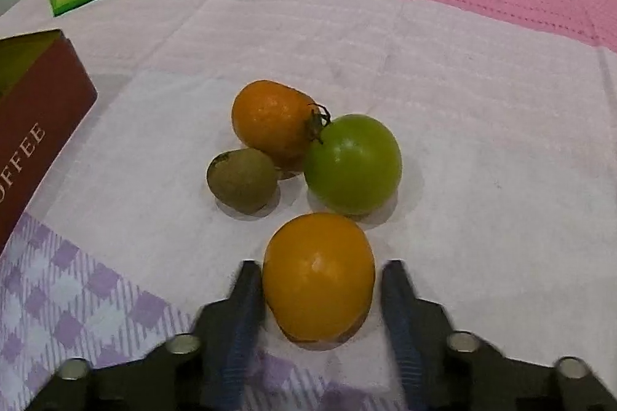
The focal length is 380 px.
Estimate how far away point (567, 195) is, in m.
0.139
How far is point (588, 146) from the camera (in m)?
0.154
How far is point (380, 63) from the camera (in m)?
0.200
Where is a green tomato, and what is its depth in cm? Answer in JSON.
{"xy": [352, 163], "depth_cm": 12.3}
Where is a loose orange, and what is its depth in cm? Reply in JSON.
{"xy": [317, 298], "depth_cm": 9.9}
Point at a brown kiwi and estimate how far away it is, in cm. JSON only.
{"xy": [241, 180], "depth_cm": 13.3}
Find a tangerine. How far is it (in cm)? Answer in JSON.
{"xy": [269, 120], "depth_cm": 13.8}
